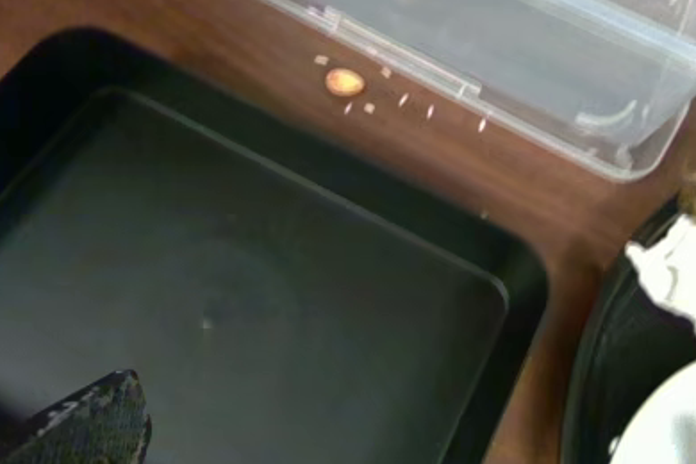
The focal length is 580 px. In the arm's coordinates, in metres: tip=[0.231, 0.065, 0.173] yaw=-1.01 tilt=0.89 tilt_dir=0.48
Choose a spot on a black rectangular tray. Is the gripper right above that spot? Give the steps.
Black rectangular tray: at (124, 229)
Spot straight below the gripper: (386, 437)
Offset right in the picture ≈ -0.134 m
Offset up in the picture ≈ 0.091 m
Picture right, in the arm's axes = (cos(yaw), sin(yaw)) = (cos(-1.01), sin(-1.01)) = (0.532, -0.847)
Picture up, in the arm's axes = (-sin(yaw), cos(yaw)) = (0.847, 0.532)
Move = offset right × picture right + offset up × picture up = -0.134 × (0.532, -0.847) + 0.091 × (0.847, 0.532) = (0.006, 0.162) m
Goal = tip + move = (0.231, 0.065) + (0.006, 0.162) = (0.237, 0.227) m
Length of the move = √(0.006² + 0.162²) = 0.162 m
Lined up (within 0.02 m)? 0.162 ≥ 0.02, so no
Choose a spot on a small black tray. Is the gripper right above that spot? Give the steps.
Small black tray: at (639, 343)
Spot straight below the gripper: (386, 437)
Offset right in the picture ≈ 0.123 m
Offset up in the picture ≈ 0.045 m
Picture right, in the arm's axes = (cos(yaw), sin(yaw)) = (cos(-1.01), sin(-1.01)) = (0.532, -0.847)
Picture up, in the arm's axes = (-sin(yaw), cos(yaw)) = (0.847, 0.532)
Move = offset right × picture right + offset up × picture up = 0.123 × (0.532, -0.847) + 0.045 × (0.847, 0.532) = (0.104, -0.080) m
Goal = tip + move = (0.231, 0.065) + (0.104, -0.080) = (0.335, -0.015) m
Length of the move = √(0.104² + (-0.080)²) = 0.131 m
Lined up (within 0.02 m)? 0.131 ≥ 0.02, so no
